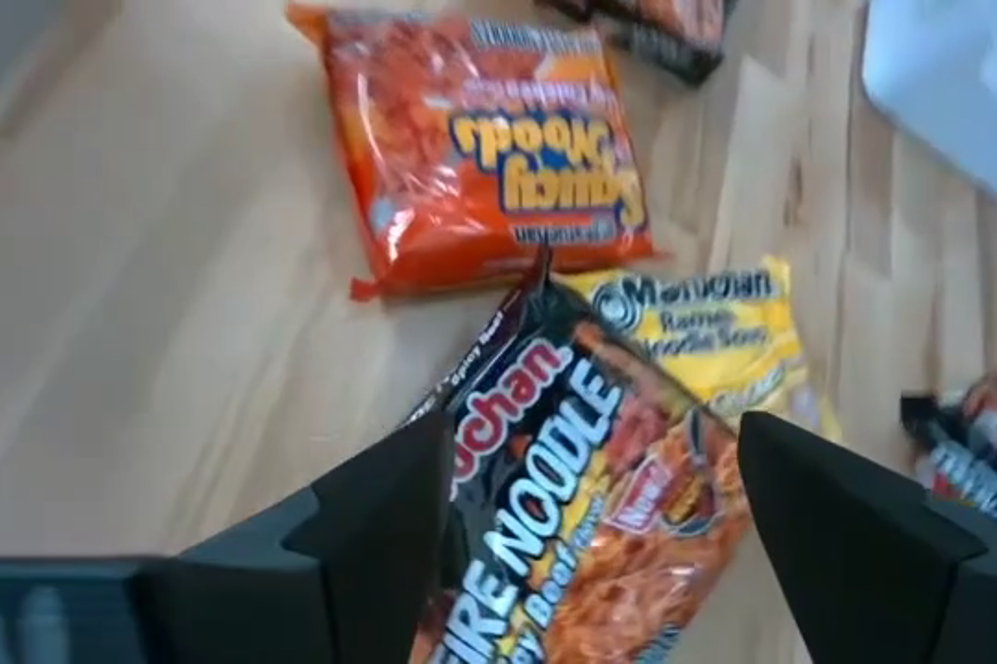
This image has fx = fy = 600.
If the orange packet located at (479, 111) and the yellow packet located at (708, 321) traded places, would the yellow packet located at (708, 321) then be on the left or right of the orange packet located at (479, 111) in the photo?
Answer: left
If the photo were rotated 90 degrees clockwise, which would be further right: the yellow packet located at (708, 321) or the orange packet located at (479, 111)?
Answer: the orange packet
Suppose the picture is mirrored left-to-right. Is the orange packet located at (479, 111) then to the left or right of the yellow packet located at (708, 321)?
Answer: right
Suppose the photo is turned upside down. Does the orange packet located at (479, 111) end up nearer the top than the yellow packet located at (708, 321)?
Answer: no
